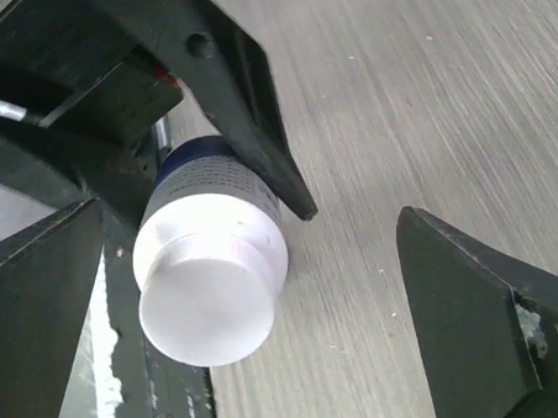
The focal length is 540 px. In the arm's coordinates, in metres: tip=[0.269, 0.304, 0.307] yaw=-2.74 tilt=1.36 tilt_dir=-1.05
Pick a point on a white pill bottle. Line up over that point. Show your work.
White pill bottle: at (211, 257)
Where the gripper would land: (271, 230)
Offset right in the picture: about -0.009 m
Offset up in the picture: about -0.011 m
Picture right, in the arm's axes = (cos(yaw), sin(yaw)) = (cos(-2.74), sin(-2.74)) = (-0.920, -0.391)
Picture up, in the arm's axes = (-sin(yaw), cos(yaw)) = (0.391, -0.920)
Move = offset right * picture right + offset up * picture up = -0.009 * (-0.920, -0.391) + (-0.011) * (0.391, -0.920) = (0.004, 0.014) m
Goal = tip + move = (0.269, 0.304) + (0.004, 0.014) = (0.273, 0.318) m
Distance to move = sqrt(0.004^2 + 0.014^2) = 0.015 m
Already lined up (within 0.02 m)? 0.015 < 0.02, so yes
